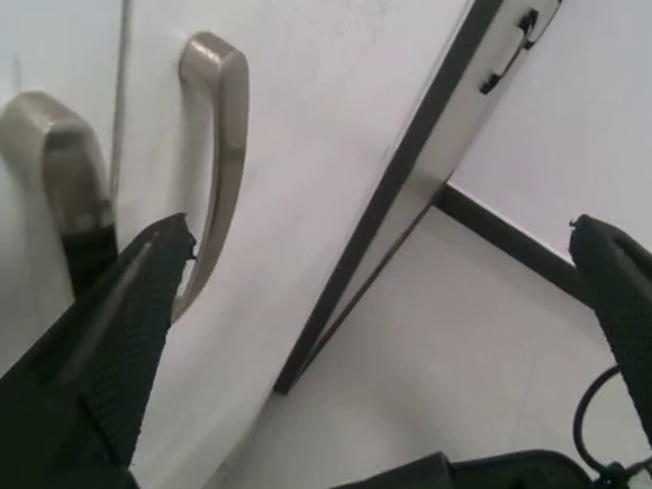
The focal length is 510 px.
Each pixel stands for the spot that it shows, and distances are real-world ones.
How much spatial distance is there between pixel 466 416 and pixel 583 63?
70.5cm

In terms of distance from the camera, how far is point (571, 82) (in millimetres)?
987

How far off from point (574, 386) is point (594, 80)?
62.0cm

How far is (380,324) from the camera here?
979 mm

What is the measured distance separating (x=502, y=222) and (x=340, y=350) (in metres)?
0.542

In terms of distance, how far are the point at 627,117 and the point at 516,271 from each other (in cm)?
42.9

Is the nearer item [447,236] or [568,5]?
[568,5]

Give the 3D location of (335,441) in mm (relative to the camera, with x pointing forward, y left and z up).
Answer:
(792, -13, -309)

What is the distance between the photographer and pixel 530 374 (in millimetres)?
1025

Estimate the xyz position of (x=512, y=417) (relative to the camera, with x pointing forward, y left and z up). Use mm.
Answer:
(937, -347, -326)

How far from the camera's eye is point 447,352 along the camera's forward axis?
98.9 centimetres

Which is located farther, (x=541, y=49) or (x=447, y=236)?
(x=447, y=236)

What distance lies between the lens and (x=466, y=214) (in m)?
1.225

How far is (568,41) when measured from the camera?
37.69 inches

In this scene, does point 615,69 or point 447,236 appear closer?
point 615,69

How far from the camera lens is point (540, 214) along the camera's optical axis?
1.143 metres

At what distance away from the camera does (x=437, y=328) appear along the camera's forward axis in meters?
1.020

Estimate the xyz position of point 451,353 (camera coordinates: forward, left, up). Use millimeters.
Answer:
(989, -243, -215)

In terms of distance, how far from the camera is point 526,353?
106.0cm

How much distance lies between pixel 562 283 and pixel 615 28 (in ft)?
1.855

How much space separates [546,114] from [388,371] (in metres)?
0.617
